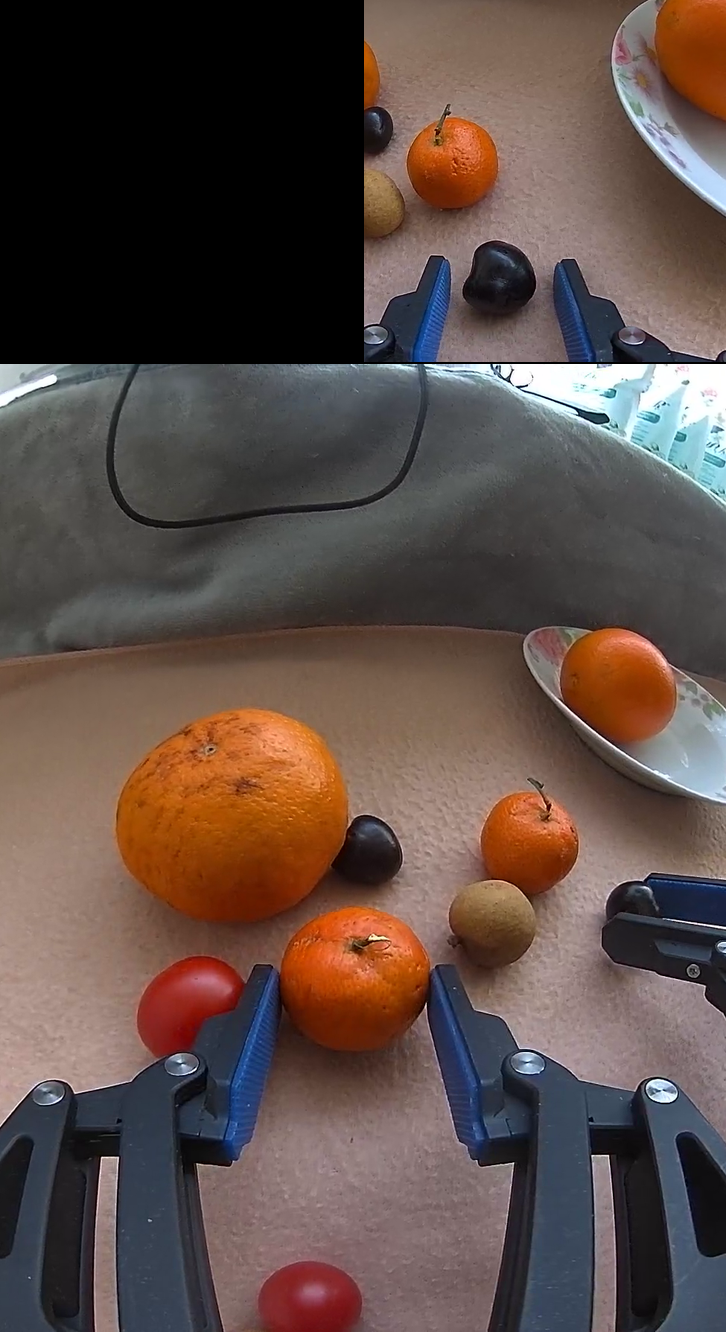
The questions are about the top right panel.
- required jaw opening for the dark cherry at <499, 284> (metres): 0.02
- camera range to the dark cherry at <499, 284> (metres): 0.11
